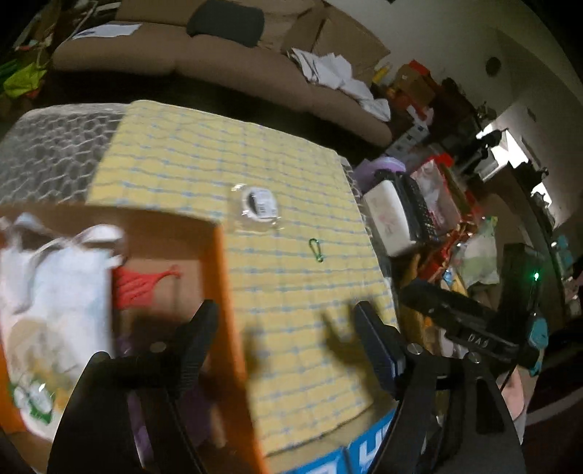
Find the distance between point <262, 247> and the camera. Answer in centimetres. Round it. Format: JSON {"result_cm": 34}
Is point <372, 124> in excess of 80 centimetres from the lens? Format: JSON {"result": true}
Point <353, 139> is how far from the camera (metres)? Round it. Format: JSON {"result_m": 1.20}
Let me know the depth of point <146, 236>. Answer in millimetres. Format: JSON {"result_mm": 204}
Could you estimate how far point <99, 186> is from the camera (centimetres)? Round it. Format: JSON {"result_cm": 24}
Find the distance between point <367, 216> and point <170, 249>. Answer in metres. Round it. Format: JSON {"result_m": 0.45}
